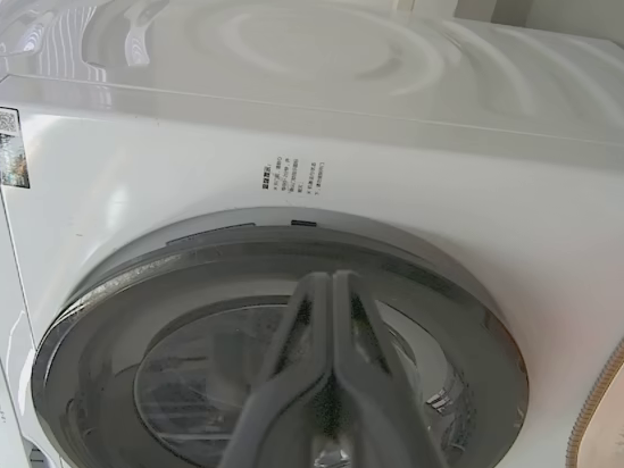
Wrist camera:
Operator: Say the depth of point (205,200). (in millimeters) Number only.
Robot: 471
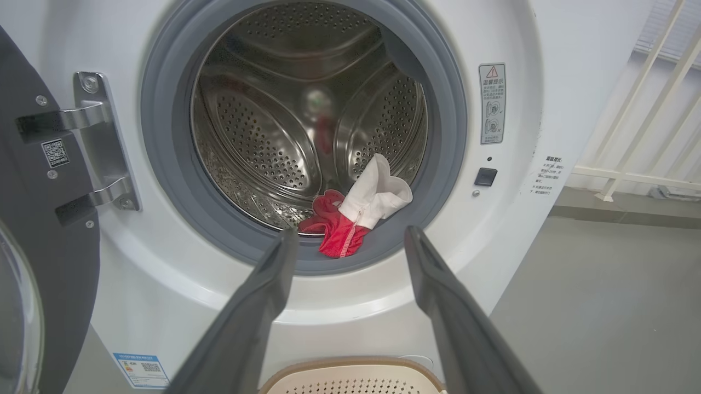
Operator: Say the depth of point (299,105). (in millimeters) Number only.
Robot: 616
